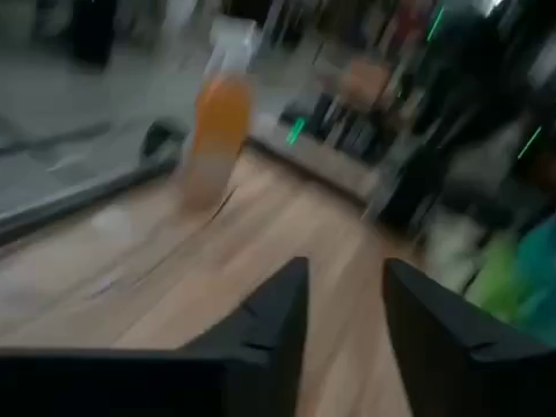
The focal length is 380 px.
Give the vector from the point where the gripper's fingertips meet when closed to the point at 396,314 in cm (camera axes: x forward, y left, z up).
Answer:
(-1.8, -0.8, -0.6)

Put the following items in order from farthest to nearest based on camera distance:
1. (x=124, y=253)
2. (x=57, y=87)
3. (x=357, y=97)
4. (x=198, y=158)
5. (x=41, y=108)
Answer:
(x=57, y=87) → (x=41, y=108) → (x=357, y=97) → (x=198, y=158) → (x=124, y=253)

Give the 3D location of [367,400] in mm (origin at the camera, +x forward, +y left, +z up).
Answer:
(398, -98, -209)

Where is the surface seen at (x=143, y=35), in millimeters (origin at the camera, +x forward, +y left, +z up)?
(4474, 1533, 1987)

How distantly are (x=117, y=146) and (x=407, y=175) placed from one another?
6.877 feet

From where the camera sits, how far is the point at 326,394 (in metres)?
0.389

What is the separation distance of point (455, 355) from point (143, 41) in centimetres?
484.9

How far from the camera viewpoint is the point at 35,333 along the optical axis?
35.5 cm

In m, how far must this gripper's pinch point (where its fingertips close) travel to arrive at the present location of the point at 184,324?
0.340

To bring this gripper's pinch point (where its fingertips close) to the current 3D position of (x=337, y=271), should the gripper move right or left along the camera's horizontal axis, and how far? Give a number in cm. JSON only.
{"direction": "right", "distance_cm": 7.1}

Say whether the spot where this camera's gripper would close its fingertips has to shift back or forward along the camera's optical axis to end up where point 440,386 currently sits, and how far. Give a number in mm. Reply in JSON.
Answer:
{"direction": "back", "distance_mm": 41}

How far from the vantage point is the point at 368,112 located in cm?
169.7

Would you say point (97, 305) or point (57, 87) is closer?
point (97, 305)

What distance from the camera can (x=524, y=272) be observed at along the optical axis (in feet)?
1.805

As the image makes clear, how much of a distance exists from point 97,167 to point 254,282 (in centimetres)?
190.3

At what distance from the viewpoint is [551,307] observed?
516 mm

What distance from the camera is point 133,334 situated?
15.06 inches

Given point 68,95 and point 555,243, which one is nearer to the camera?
point 555,243

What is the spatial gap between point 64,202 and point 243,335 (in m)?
0.498

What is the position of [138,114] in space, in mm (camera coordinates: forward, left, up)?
(2806, 992, 677)

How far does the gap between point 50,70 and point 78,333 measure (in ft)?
10.425

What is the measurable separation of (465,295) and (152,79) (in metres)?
3.477

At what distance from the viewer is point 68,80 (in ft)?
9.499

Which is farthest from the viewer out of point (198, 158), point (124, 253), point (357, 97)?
point (357, 97)

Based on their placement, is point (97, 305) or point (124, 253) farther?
point (124, 253)

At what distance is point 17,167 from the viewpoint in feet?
6.240

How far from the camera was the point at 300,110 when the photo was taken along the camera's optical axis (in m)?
2.361
